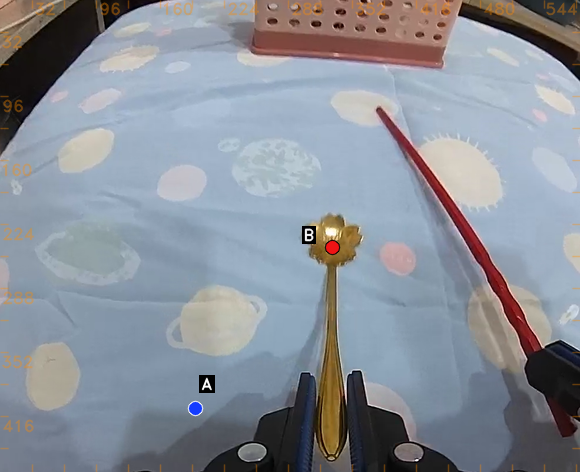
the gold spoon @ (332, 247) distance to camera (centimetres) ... 18
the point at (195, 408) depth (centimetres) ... 13
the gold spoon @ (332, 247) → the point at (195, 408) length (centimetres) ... 10
